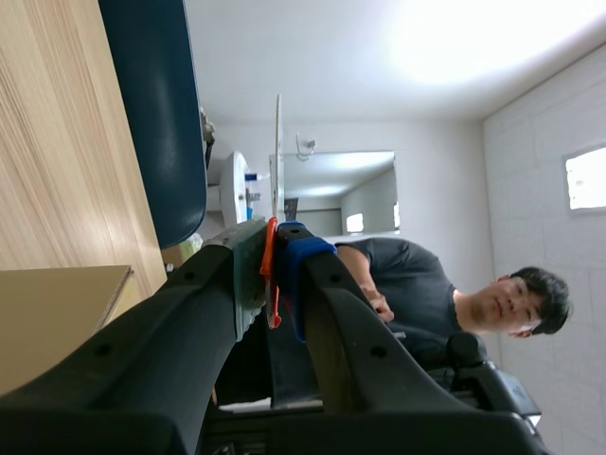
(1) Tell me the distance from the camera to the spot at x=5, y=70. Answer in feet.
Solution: Close to 0.8 feet.
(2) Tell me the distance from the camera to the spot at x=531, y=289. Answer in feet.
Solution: Close to 3.2 feet.
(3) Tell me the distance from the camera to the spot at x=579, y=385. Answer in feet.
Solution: Close to 6.4 feet.
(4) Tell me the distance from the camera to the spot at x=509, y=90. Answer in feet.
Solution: Close to 7.3 feet.
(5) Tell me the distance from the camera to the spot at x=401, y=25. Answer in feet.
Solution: Close to 5.2 feet.
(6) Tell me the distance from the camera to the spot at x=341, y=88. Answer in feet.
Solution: Close to 7.2 feet.
